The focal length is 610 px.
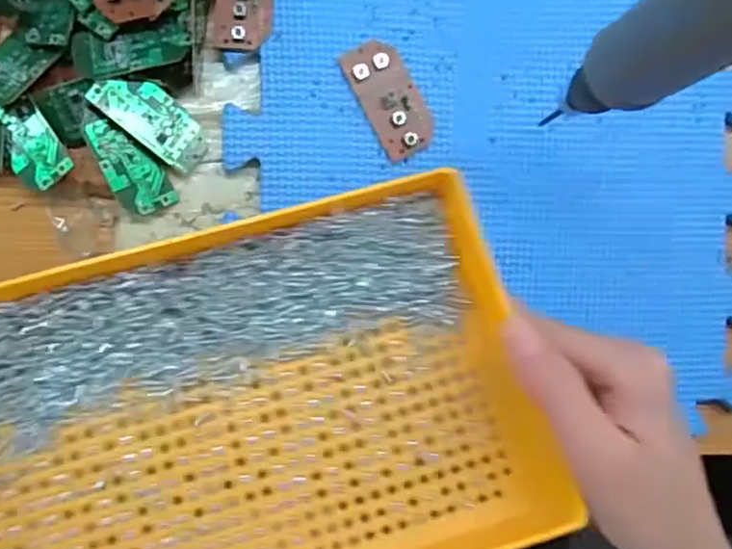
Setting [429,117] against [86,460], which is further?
[429,117]

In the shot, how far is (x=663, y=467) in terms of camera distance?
229 millimetres

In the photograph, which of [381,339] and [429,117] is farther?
[429,117]

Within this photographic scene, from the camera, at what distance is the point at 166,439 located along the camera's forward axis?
237 millimetres

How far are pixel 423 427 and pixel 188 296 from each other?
0.369 ft

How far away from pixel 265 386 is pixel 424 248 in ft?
0.294

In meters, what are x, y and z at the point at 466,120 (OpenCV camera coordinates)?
(0.052, -0.080, 0.327)

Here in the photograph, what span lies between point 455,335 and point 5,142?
0.779 ft

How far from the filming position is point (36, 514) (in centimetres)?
22.4

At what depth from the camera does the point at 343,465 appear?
248 mm

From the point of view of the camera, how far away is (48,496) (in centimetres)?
22.6

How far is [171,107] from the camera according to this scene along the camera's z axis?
0.302 m

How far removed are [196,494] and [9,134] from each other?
7.86 inches

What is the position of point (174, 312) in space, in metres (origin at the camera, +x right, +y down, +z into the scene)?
(-0.079, 0.016, 0.242)

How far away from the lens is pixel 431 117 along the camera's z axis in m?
0.321

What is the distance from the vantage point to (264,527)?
0.774ft

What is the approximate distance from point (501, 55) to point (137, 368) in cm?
24.2

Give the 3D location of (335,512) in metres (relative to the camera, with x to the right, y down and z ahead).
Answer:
(-0.013, 0.096, 0.243)

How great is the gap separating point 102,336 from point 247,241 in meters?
0.071

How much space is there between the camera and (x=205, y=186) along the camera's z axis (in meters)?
0.312
